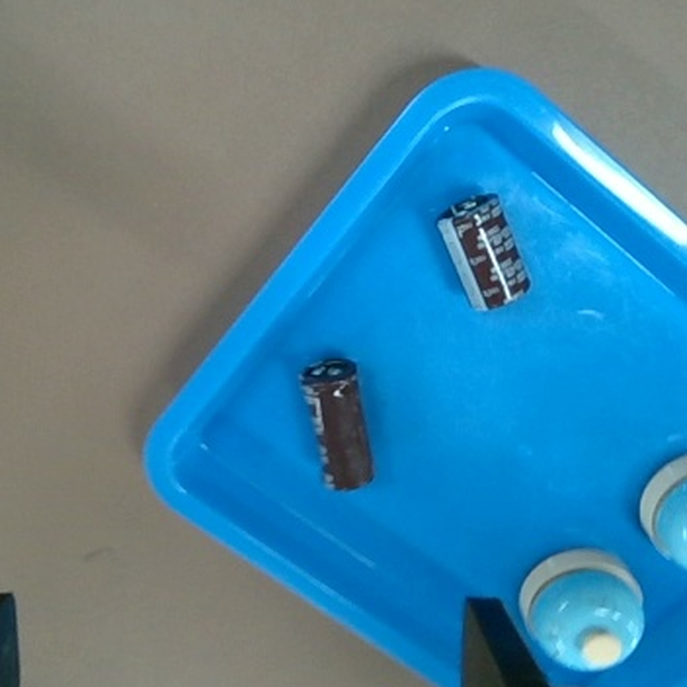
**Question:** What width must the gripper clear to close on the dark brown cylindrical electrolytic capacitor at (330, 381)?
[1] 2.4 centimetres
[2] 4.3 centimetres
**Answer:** [1] 2.4 centimetres

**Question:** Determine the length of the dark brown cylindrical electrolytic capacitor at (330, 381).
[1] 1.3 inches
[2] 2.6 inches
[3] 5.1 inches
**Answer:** [2] 2.6 inches

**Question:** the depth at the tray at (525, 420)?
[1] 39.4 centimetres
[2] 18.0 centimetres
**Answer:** [1] 39.4 centimetres

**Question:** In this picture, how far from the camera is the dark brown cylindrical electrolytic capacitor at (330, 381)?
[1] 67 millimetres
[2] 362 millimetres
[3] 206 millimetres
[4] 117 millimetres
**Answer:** [2] 362 millimetres

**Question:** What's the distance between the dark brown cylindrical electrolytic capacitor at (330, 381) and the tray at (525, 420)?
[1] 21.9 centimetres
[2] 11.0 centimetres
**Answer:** [2] 11.0 centimetres

